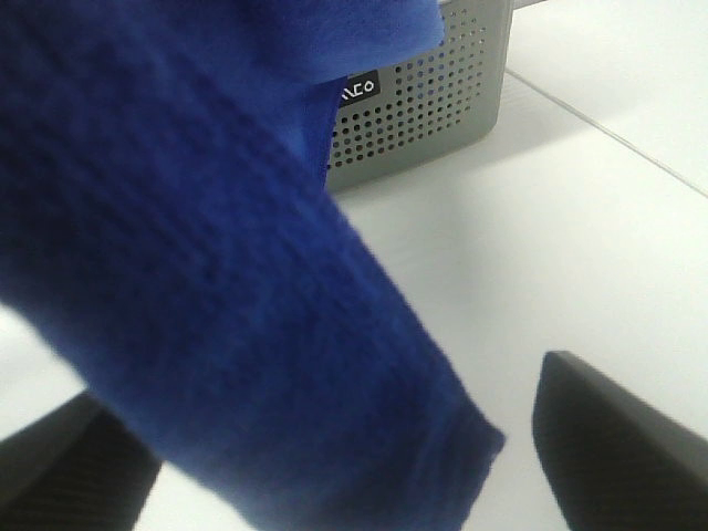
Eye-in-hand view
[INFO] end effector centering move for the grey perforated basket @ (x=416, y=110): 6.2 cm right and 1.1 cm up
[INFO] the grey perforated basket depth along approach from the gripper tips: 38.8 cm
